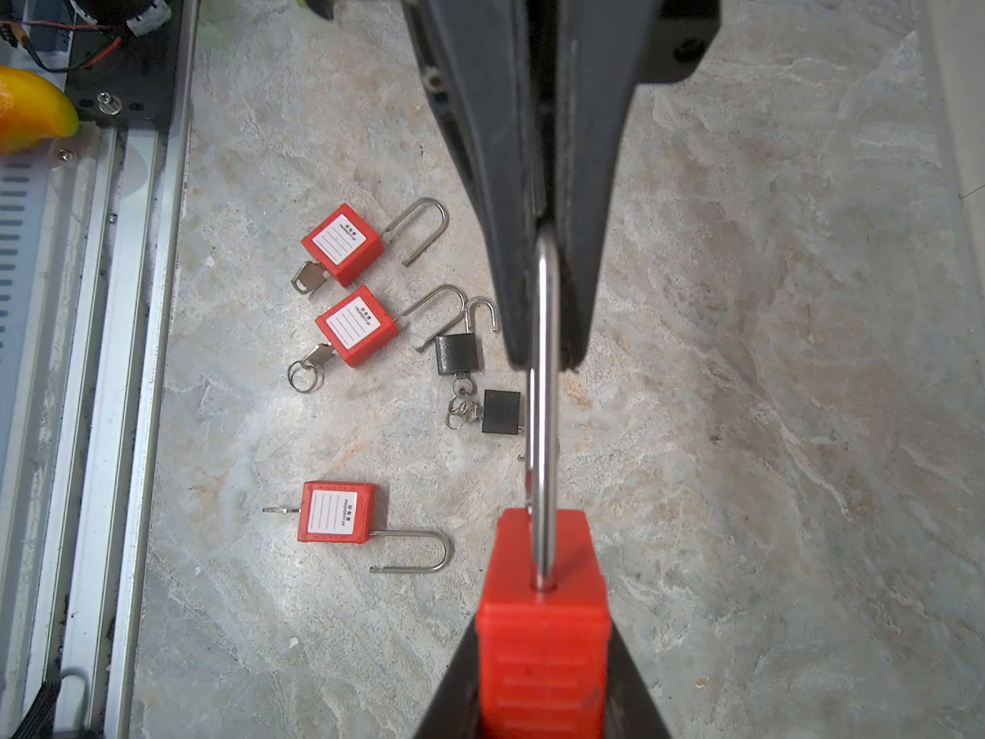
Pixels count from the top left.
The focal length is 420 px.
by how far is the red padlock @ 344,242 above or below the gripper axis in the wrist cam image
Answer:
Around 0.042 m up, I think.
Is the red padlock @ 344,242 left or right of the robot hand?
Answer:
Confirmed: left.
If the gripper moves 0.44 m in the direction it points, is it still short of the red padlock @ 344,242, or not? (Y/N)
Answer:
N
